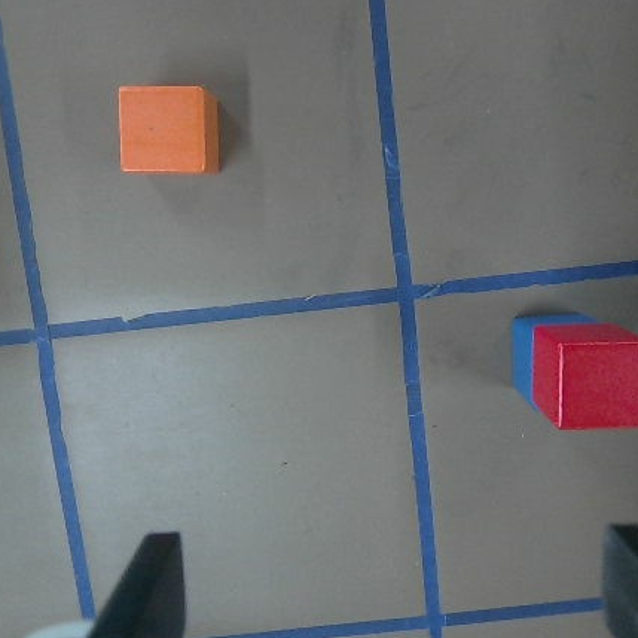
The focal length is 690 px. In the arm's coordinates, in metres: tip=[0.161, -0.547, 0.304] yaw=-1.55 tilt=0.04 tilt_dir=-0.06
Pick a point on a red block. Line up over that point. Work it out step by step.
Red block: pixel (591, 368)
Spot straight below the gripper: (355, 345)
Gap right in the image ≈ 0.122 m
Gap up in the image ≈ 0.000 m
Image right, in the arm's axes = (cos(yaw), sin(yaw)) = (cos(-1.55), sin(-1.55)) = (0.021, -1.000)
Image up, in the arm's axes = (-sin(yaw), cos(yaw)) = (1.000, 0.021)
Move = gap right · image right + gap up · image up = 0.122 · (0.021, -1.000) + 0.000 · (1.000, 0.021) = (0.003, -0.122) m
New position = tip + move = (0.161, -0.547) + (0.003, -0.122) = (0.164, -0.669) m
Length of the move = √(0.003² + (-0.122)²) = 0.122 m
Already lined up (within 0.02 m)? 0.122 ≥ 0.02, so no
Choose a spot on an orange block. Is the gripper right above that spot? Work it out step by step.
Orange block: pixel (167, 122)
Spot straight below the gripper: (355, 345)
Gap right in the image ≈ -0.106 m
Gap up in the image ≈ 0.141 m
Image right, in the arm's axes = (cos(yaw), sin(yaw)) = (cos(-1.55), sin(-1.55)) = (0.021, -1.000)
Image up, in the arm's axes = (-sin(yaw), cos(yaw)) = (1.000, 0.021)
Move = gap right · image right + gap up · image up = -0.106 · (0.021, -1.000) + 0.141 · (1.000, 0.021) = (0.139, 0.109) m
New position = tip + move = (0.161, -0.547) + (0.139, 0.109) = (0.300, -0.438) m
Length of the move = √(0.139² + 0.109²) = 0.177 m
Lined up (within 0.02 m)? 0.177 ≥ 0.02, so no
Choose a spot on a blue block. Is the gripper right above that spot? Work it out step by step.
Blue block: pixel (524, 324)
Spot straight below the gripper: (355, 345)
Gap right in the image ≈ 0.109 m
Gap up in the image ≈ 0.014 m
Image right, in the arm's axes = (cos(yaw), sin(yaw)) = (cos(-1.55), sin(-1.55)) = (0.021, -1.000)
Image up, in the arm's axes = (-sin(yaw), cos(yaw)) = (1.000, 0.021)
Move = gap right · image right + gap up · image up = 0.109 · (0.021, -1.000) + 0.014 · (1.000, 0.021) = (0.016, -0.109) m
New position = tip + move = (0.161, -0.547) + (0.016, -0.109) = (0.177, -0.656) m
Length of the move = √(0.016² + (-0.109)²) = 0.110 m
Lined up (within 0.02 m)? 0.110 ≥ 0.02, so no
